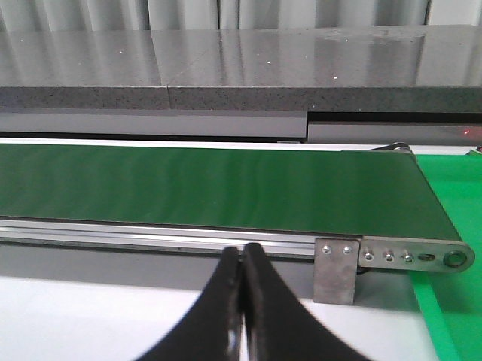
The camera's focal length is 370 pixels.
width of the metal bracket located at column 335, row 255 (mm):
33
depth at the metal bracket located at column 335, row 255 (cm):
29.0
